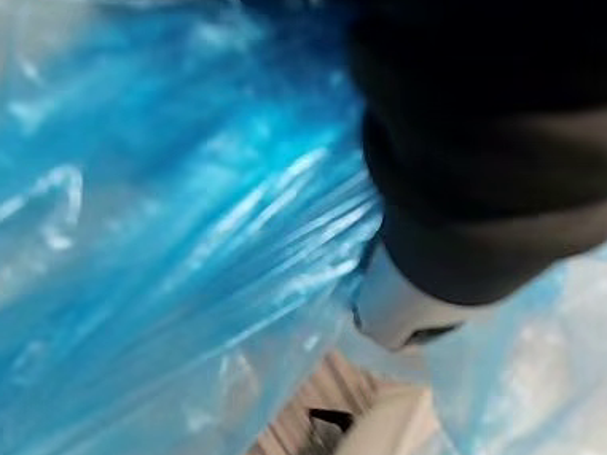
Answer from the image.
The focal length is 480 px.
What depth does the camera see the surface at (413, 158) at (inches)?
Roughly 2.5 in from the viewpoint.
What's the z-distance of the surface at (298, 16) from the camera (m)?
Close to 0.096 m.
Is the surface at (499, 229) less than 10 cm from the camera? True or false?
True
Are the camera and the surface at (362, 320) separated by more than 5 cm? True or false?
True
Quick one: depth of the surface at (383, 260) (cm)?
Its depth is about 9.4 cm.
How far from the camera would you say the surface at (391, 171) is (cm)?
The surface at (391, 171) sits about 6.8 cm away.
